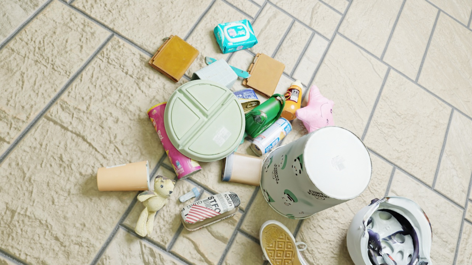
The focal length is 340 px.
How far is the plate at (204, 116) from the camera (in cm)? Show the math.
Edge pixels: (204, 79), (204, 161)
Physical size across the view ≈ 22.2 cm
Size in pixels = 161 - 79 = 82 px
Distance = focal length · physical size / size in pixels = 340 · 22.2 / 82 = 92.0 cm
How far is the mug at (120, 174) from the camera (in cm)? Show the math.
Edge pixels: (96, 177), (149, 175)
Physical size across the view ≈ 13.4 cm
Size in pixels = √((149 - 96)² + (177 - 175)²) = 53 px
Distance = focal length · physical size / size in pixels = 340 · 13.4 / 53 = 86.0 cm
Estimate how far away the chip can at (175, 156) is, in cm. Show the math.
Edge pixels: (155, 104), (190, 175)
Physical size across the view ≈ 21.8 cm
Size in pixels = √((190 - 155)² + (175 - 104)²) = 79 px
Distance = focal length · physical size / size in pixels = 340 · 21.8 / 79 = 93.8 cm
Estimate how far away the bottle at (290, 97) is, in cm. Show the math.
Edge pixels: (296, 80), (288, 120)
Physical size across the view ≈ 13.2 cm
Size in pixels = √((296 - 288)² + (120 - 80)²) = 41 px
Distance = focal length · physical size / size in pixels = 340 · 13.2 / 41 = 109.5 cm
